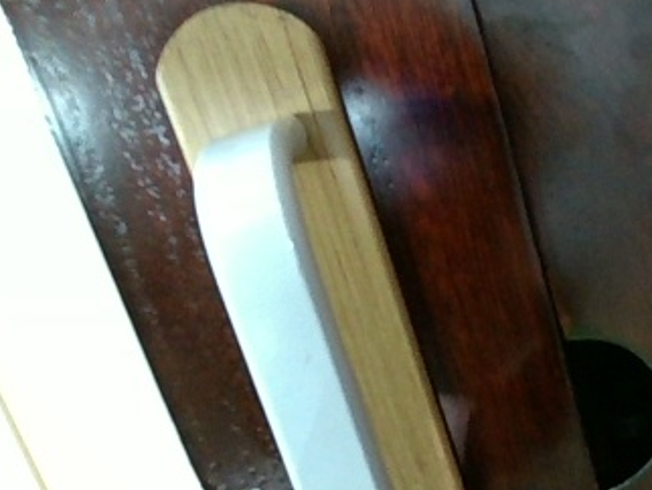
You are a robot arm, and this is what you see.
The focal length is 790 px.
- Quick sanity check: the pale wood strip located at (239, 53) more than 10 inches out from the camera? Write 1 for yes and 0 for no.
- 0
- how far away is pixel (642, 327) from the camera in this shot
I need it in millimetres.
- 174 millimetres
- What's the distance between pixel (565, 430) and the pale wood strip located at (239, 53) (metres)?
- 0.113 metres
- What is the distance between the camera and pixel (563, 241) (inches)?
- 6.8 inches
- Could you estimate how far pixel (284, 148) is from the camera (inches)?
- 4.9 inches
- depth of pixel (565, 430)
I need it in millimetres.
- 181 millimetres
